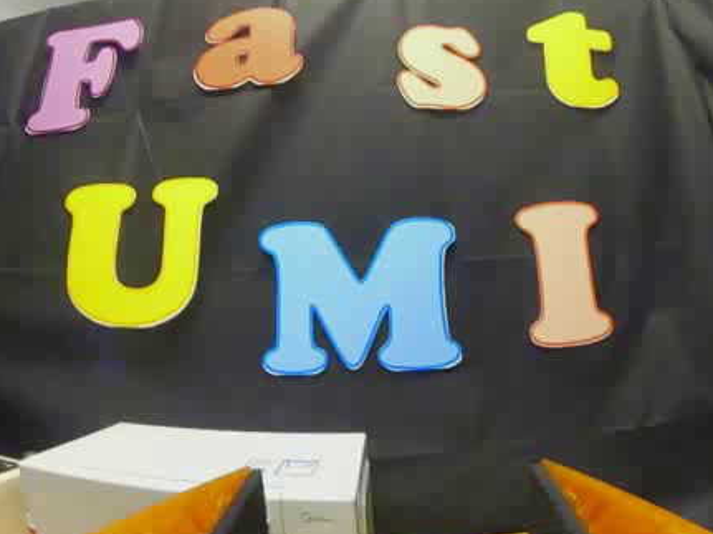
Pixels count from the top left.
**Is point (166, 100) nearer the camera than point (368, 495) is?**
no

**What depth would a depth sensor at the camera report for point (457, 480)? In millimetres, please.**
836 mm

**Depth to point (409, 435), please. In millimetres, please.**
861 mm

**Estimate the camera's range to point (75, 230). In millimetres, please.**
950 mm

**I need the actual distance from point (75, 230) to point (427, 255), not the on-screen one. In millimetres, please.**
692 mm

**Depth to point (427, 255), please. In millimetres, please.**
931 mm

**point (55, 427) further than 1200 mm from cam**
no

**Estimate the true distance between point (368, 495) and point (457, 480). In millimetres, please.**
273 mm

